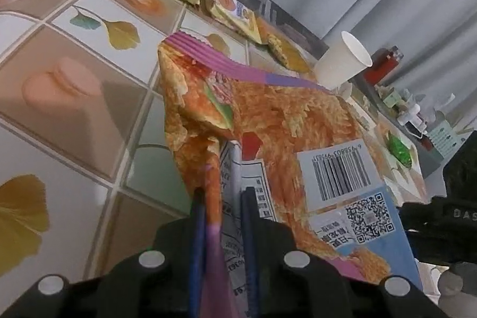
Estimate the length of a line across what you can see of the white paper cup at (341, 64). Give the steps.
True span ≈ 6.2 cm
Opposite edges: (329, 46), (350, 78)
Span in the image = √((350 - 329)² + (78 - 46)²) = 38 px
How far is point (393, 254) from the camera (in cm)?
12.0
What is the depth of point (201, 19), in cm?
40.2
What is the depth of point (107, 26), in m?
0.262
